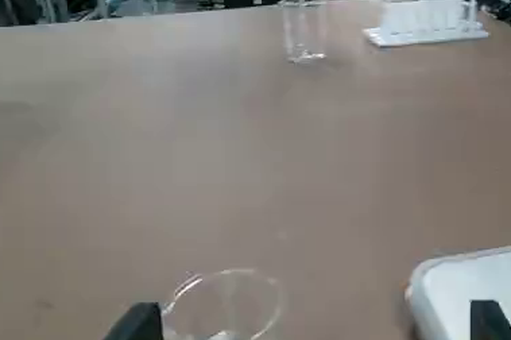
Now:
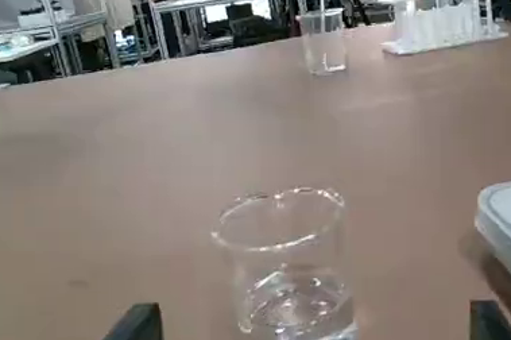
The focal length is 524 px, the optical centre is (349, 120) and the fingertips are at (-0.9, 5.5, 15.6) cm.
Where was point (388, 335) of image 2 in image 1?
out of view
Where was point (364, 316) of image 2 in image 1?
out of view
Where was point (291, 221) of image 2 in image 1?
[237, 302]
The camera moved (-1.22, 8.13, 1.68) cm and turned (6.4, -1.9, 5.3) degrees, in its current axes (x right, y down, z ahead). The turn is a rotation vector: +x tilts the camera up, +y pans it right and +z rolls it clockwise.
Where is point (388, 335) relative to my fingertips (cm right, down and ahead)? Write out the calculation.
Match in image 1: out of view, so can't triangulate
Depth ~ 24.7 cm
Right of the camera = (x - centre x) * depth / focal length = (388 - 349) * 24.7 / 524 = 1.8 cm
Down from the camera = (y - centre y) * depth / focal length = (335 - 120) * 24.7 / 524 = 10.1 cm
Offset = (right, down, depth) - fingertips = (1.8, 10.1, 24.7) - (-0.9, 5.5, 15.6) = (2.7, 4.6, 9.1) cm
Would the fingertips close on that exact spot? no
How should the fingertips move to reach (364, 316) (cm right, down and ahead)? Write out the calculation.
Match in image 1: out of view, so can't triangulate
Depth ~ 26.4 cm
Right of the camera = (x - centre x) * depth / focal length = (364 - 349) * 26.4 / 524 = 0.8 cm
Down from the camera = (y - centre y) * depth / focal length = (316 - 120) * 26.4 / 524 = 9.9 cm
Offset = (right, down, depth) - fingertips = (0.8, 9.9, 26.4) - (-0.9, 5.5, 15.6) = (1.7, 4.4, 10.8) cm
Would the fingertips close on that exact spot? no
